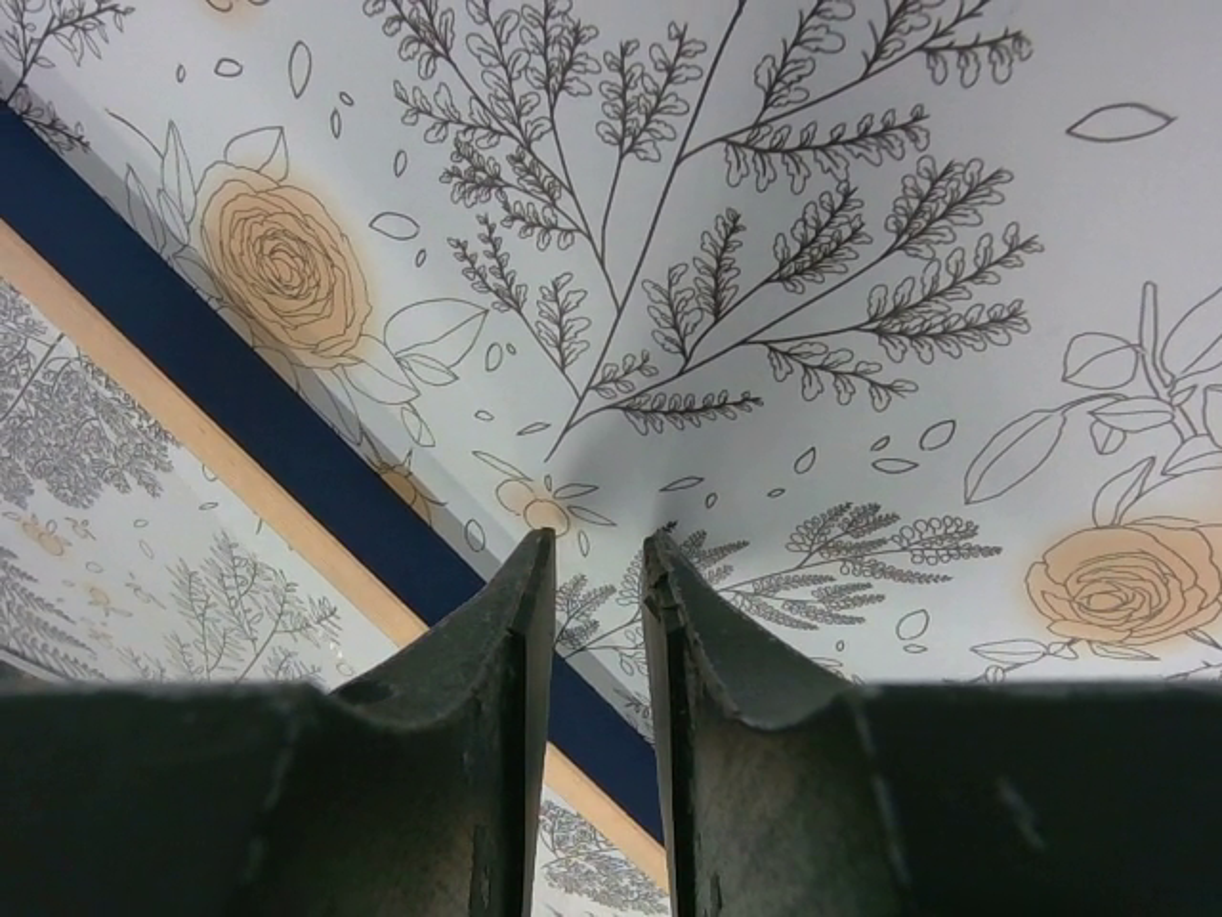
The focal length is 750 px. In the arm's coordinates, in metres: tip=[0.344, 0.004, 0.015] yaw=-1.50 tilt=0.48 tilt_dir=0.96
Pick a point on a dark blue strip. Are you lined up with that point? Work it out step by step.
Dark blue strip: pixel (48, 205)
Going straight down, the gripper lands at: (608, 530)
Offset right in the picture ≈ -0.114 m
Offset up in the picture ≈ 0.058 m
Picture right, in the arm's axes = (cos(yaw), sin(yaw)) = (cos(-1.50), sin(-1.50)) = (0.071, -0.997)
Picture up, in the arm's axes = (-sin(yaw), cos(yaw)) = (0.997, 0.071)
Move = offset right × picture right + offset up × picture up = -0.114 × (0.071, -0.997) + 0.058 × (0.997, 0.071) = (0.050, 0.118) m
Goal = tip + move = (0.344, 0.004) + (0.050, 0.118) = (0.394, 0.122) m
Distance to move = √(0.050² + 0.118²) = 0.128 m
Lined up (within 0.02 m)? 0.128 ≥ 0.02, so no
